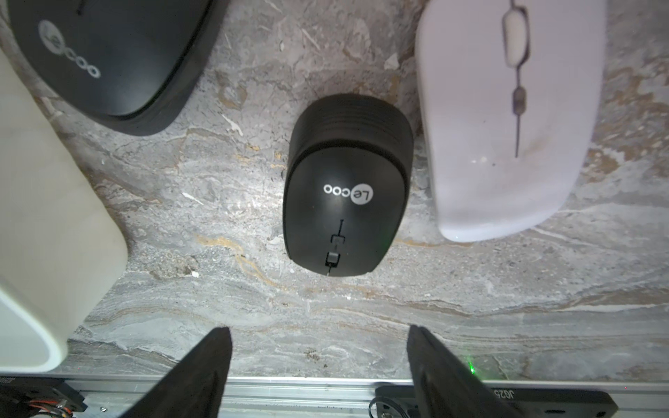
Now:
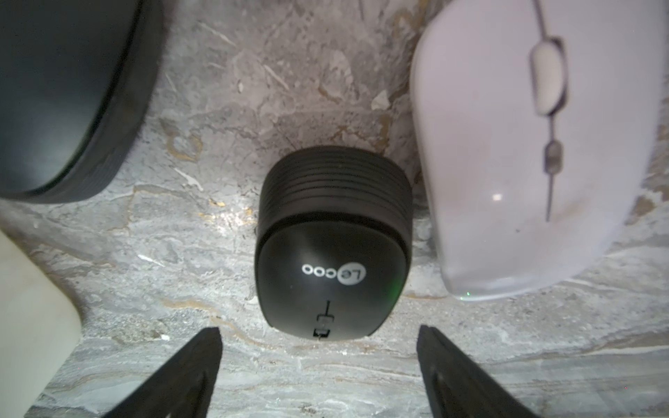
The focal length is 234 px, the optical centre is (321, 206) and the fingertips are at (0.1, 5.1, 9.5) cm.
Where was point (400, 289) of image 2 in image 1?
[399, 215]
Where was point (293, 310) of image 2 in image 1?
[311, 232]
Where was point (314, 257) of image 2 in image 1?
[333, 177]
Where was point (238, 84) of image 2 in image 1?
[280, 44]
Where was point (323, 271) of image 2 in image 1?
[340, 191]
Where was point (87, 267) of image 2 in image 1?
[138, 202]
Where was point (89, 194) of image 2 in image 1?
[154, 131]
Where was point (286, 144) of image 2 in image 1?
[314, 96]
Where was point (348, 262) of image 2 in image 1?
[360, 183]
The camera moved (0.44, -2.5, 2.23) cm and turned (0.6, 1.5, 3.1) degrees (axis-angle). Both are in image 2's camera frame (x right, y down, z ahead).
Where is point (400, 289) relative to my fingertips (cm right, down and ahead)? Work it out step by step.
Match in image 1: (399, 215)
Lens distortion: small
Corrected for the turn = (399, 215) rotated by (-0.6, -1.5, -3.1) degrees = (393, 213)
Parallax in y = 213 - 289 = -76 px
Pixels from centre = 213 - 206 = 7 px
Depth = (focal length · move down - pixels from centre · move ahead) / parallax = (234 · (-2.5) - 7 · 2.23) / (-76) = (-585 - 15.61) / (-76) = -600.61 / (-76) = 7.9 cm
Right of the camera ≈ 2.7 cm
Down from the camera ≈ 2.6 cm
Offset = (right, down, depth) - fingertips = (2.7, 2.6, 7.9) - (0.1, 5.1, 9.5) = (2.6, -2.5, -1.6) cm
Would closing now pinch that exact spot? no
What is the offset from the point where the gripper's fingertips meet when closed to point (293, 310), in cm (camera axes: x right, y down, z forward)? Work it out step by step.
Match in image 1: (311, 232)
Lens distortion: small
Corrected for the turn = (311, 232) rotated by (-0.6, -1.5, -3.1) degrees = (306, 235)
Parallax in y = 235 - 310 = -75 px
Pixels from centre = 235 - 206 = 29 px
Depth = (focal length · move down - pixels from centre · move ahead) / parallax = (234 · (-2.5) - 29 · 2.23) / (-75) = (-585 - 64.67) / (-75) = -649.67 / (-75) = 8.7 cm
Right of the camera ≈ -1.0 cm
Down from the camera ≈ 3.6 cm
Offset = (right, down, depth) - fingertips = (-1.0, 3.6, 8.7) - (0.1, 5.1, 9.5) = (-1.1, -1.5, -0.8) cm
Would closing now pinch that exact spot? maybe
